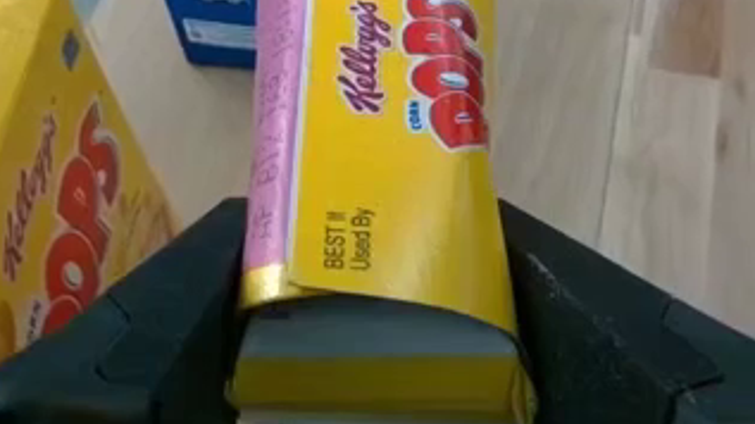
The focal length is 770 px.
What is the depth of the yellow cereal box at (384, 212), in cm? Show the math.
Real span ~ 2.8 cm
Opposite edges: (248, 212), (496, 212)
Apparent span = 496 - 248 = 248 px
Depth = focal length * real span / apparent span = 770 * 2.8 / 248 = 8.7 cm
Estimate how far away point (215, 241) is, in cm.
8.9
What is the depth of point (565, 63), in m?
0.269
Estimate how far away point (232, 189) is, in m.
0.253
